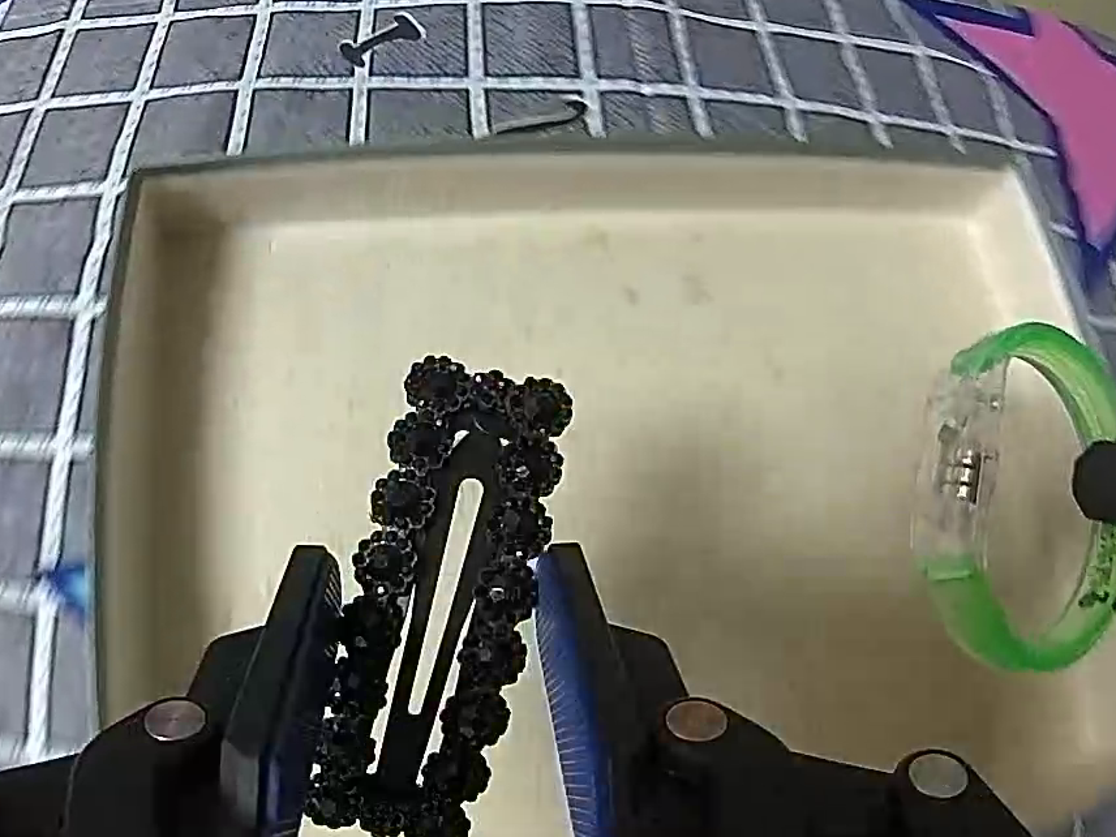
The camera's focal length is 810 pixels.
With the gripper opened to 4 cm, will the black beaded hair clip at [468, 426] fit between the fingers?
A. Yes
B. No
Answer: A.
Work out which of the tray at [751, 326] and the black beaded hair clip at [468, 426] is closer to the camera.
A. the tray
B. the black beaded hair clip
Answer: B.
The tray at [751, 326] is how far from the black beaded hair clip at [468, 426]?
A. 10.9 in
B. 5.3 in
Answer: B.
